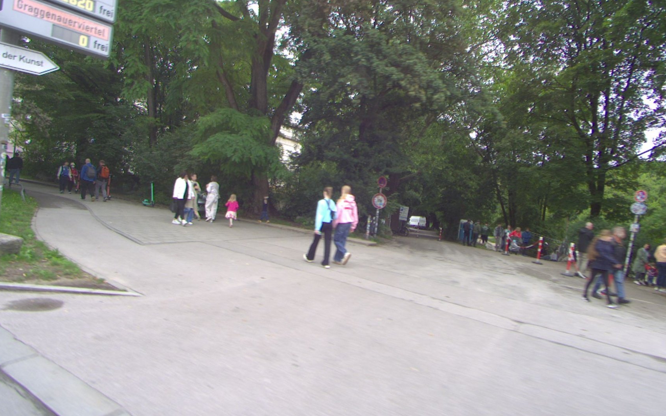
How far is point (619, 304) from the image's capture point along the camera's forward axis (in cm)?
740

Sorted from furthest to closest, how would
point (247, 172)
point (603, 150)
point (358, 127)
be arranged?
1. point (603, 150)
2. point (247, 172)
3. point (358, 127)

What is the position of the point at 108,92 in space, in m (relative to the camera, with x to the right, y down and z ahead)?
(-14.38, -7.14, 25.23)

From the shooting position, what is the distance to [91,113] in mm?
24781

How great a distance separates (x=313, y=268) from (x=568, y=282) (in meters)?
7.25

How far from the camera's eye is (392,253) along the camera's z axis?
11.8m

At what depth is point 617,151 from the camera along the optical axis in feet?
80.4

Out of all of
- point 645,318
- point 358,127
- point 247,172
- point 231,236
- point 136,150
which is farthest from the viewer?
point 136,150

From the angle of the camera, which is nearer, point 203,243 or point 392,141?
point 203,243

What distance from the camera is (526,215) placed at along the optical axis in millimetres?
36857

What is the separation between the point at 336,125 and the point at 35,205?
10826 millimetres

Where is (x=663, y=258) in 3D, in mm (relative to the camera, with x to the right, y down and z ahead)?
(11072, 1640, 12691)

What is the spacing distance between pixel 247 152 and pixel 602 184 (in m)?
23.9

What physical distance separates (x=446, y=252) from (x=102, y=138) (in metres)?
20.0

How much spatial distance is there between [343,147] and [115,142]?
13337 mm

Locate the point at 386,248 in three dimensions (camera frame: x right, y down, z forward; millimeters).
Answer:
(1829, 1329, 13100)

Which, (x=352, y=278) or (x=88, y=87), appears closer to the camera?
(x=352, y=278)

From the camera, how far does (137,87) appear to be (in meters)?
13.4

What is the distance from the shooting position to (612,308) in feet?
24.7

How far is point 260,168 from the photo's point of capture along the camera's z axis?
16714 millimetres

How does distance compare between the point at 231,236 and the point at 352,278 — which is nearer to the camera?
the point at 352,278

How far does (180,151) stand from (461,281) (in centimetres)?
1559

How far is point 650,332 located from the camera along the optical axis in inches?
236
